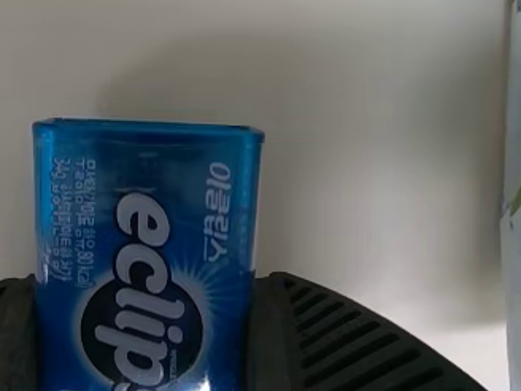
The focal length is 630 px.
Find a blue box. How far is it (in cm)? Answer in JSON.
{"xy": [145, 204], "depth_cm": 10.1}
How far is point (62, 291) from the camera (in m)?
0.10
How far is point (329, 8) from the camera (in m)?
0.13
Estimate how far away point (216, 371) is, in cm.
10.7
